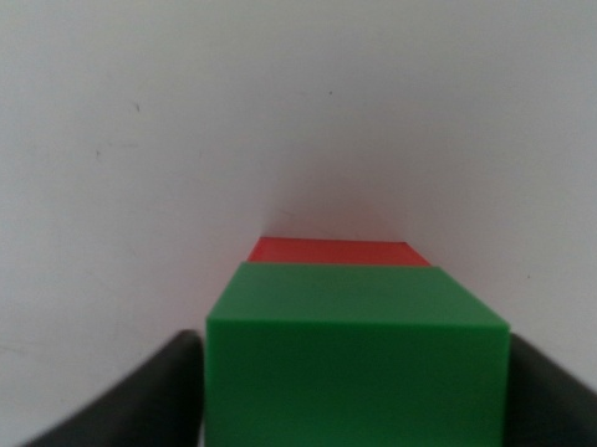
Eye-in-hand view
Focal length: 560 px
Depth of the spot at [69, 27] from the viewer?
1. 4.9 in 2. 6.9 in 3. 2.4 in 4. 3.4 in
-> 2
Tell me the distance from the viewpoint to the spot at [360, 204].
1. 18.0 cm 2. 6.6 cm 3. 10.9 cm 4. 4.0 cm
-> 1
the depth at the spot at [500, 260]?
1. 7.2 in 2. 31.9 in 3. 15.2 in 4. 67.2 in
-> 1
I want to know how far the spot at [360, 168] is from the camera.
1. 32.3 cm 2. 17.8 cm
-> 2
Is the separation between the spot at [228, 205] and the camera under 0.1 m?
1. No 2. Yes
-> 1
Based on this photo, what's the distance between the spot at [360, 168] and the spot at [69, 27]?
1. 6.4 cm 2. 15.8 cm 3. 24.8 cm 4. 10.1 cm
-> 4
